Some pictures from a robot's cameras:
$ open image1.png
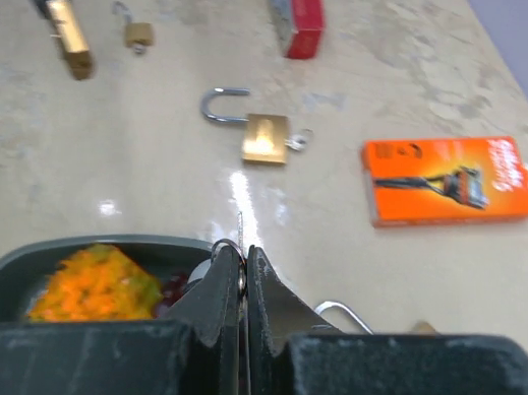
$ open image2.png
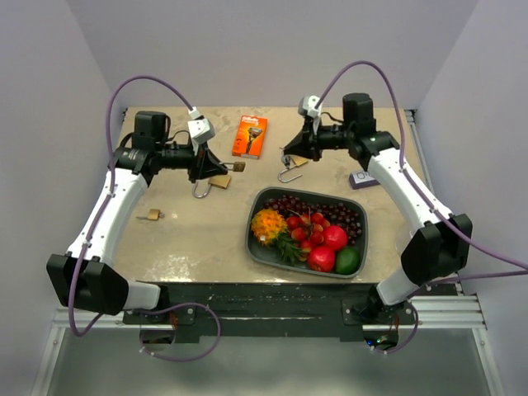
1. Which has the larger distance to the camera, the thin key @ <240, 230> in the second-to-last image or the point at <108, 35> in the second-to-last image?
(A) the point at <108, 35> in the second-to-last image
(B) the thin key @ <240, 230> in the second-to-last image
(A) the point at <108, 35> in the second-to-last image
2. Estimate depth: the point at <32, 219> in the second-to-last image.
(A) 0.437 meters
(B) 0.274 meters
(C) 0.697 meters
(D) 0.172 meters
(A) 0.437 meters
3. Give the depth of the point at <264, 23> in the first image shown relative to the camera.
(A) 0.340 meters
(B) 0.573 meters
(B) 0.573 meters
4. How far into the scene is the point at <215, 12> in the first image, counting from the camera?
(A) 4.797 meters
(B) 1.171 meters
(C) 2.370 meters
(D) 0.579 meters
(D) 0.579 meters
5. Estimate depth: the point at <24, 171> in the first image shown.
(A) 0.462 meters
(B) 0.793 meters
(A) 0.462 meters
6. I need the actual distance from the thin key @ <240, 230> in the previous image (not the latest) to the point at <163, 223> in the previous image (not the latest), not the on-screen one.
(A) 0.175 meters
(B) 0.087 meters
(B) 0.087 meters
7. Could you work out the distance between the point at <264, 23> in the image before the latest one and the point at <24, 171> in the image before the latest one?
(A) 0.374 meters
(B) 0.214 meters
(A) 0.374 meters
